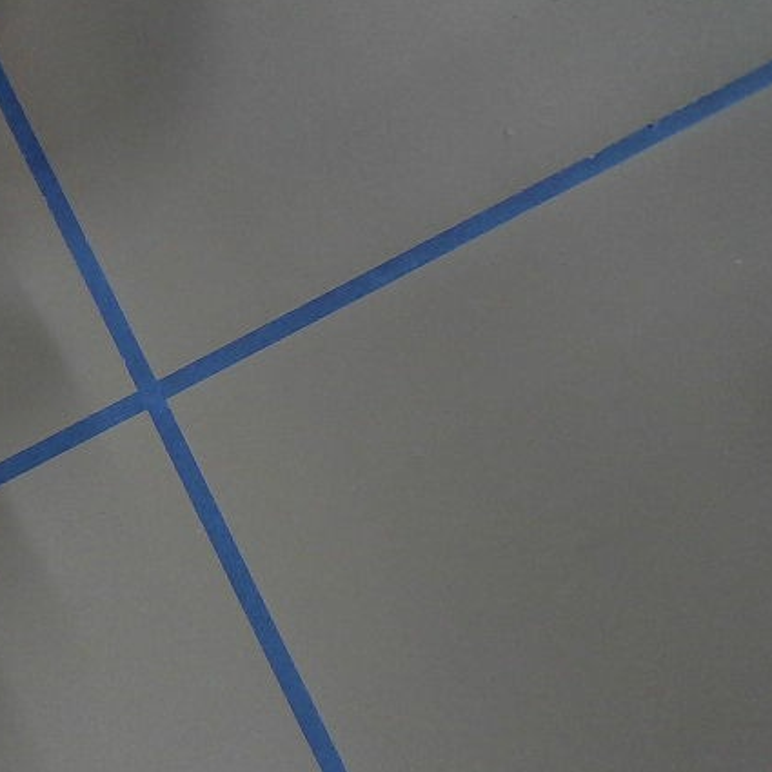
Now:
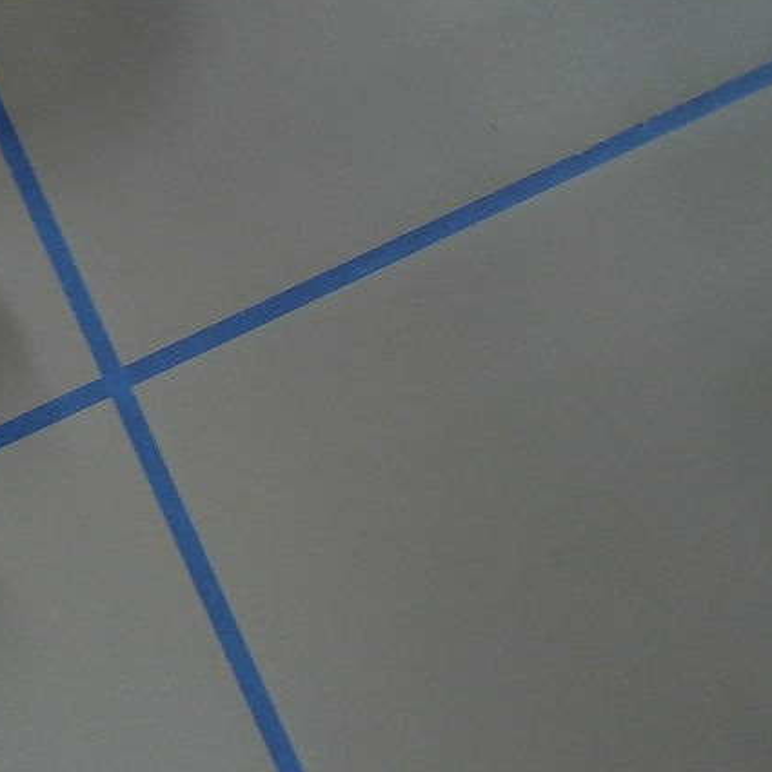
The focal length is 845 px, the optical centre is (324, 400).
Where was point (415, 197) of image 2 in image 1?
[430, 206]
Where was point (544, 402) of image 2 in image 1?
[563, 400]
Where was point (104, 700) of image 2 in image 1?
[150, 697]
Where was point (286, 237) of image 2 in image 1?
[307, 250]
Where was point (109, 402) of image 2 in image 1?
[146, 414]
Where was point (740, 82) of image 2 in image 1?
[750, 77]
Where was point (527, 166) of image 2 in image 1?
[540, 170]
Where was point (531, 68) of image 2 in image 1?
[540, 74]
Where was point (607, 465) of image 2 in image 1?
[628, 460]
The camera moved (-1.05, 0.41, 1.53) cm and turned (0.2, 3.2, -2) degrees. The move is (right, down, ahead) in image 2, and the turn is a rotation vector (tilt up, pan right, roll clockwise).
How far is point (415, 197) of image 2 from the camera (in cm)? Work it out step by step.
In image 1: (430, 206)
Lens distortion: small
With the camera's turn undone = (430, 206) rotated by (-0.2, -3.2, 2) degrees = (389, 213)
Parallax in x = 389 − 415 = -26 px
Pixels from centre = 389 − 324 = 65 px
Depth = (focal length × move right − pixels from centre × move ahead) / parallax = (845 × (-1.05) − 65 × 1.53) / (-26) = (-887.25 − 99.45) / (-26) = -986.7 / (-26) = 38.0 cm
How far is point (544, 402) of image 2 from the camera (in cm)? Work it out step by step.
In image 1: (563, 400)
Lens distortion: small
With the camera's turn undone = (563, 400) rotated by (-0.2, -3.2, 2) degrees = (513, 410)
Parallax in x = 513 − 544 = -31 px
Pixels from centre = 513 − 324 = 189 px
Depth = (focal length × move right − pixels from centre × move ahead) / parallax = (845 × (-1.05) − 189 × 1.53) / (-31) = (-887.25 − 289.17) / (-31) = -1176.42 / (-31) = 37.9 cm
